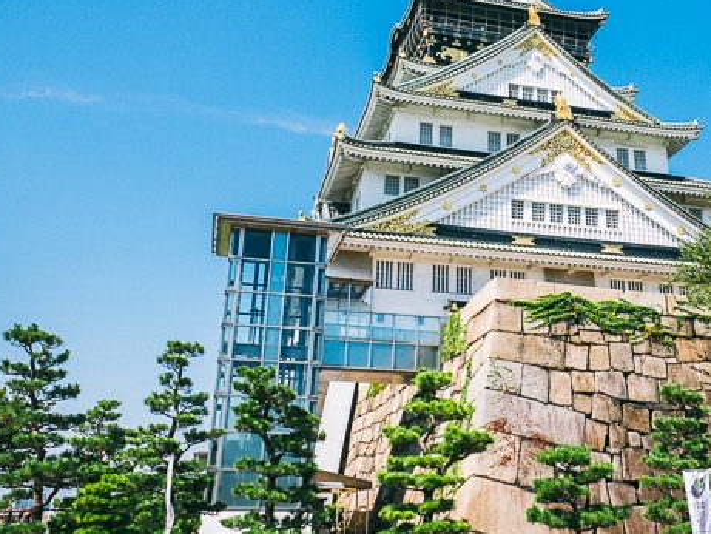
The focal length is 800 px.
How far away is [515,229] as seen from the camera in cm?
2757

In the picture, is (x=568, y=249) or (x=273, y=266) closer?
(x=273, y=266)

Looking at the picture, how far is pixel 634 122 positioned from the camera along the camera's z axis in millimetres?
33949

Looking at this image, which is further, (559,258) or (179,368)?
(559,258)

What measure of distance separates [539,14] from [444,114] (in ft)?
33.6

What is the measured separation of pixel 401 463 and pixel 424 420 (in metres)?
1.39

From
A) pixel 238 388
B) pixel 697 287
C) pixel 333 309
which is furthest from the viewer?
pixel 333 309

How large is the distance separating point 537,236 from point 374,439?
29.6 feet

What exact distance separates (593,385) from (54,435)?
11.4 metres

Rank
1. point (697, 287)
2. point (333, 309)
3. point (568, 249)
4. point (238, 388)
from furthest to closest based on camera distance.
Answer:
1. point (568, 249)
2. point (333, 309)
3. point (697, 287)
4. point (238, 388)

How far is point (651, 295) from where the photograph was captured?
64.8 ft

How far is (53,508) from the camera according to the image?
1577 cm

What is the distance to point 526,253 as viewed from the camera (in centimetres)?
2610

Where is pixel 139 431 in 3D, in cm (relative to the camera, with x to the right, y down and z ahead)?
(-411, 315, 1613)

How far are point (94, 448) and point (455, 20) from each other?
97.8 feet

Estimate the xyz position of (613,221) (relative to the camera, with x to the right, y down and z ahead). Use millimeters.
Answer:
(9385, -1654, 28095)

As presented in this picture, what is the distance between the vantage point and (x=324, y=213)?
36856mm

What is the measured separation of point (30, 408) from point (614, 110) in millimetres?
27286

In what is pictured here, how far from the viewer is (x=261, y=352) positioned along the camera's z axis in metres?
20.9

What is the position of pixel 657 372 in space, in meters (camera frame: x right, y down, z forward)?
(7.34, 2.58, 18.75)

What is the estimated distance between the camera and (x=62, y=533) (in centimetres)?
1524

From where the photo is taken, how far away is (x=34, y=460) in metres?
15.6

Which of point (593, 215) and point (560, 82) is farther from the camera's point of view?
point (560, 82)
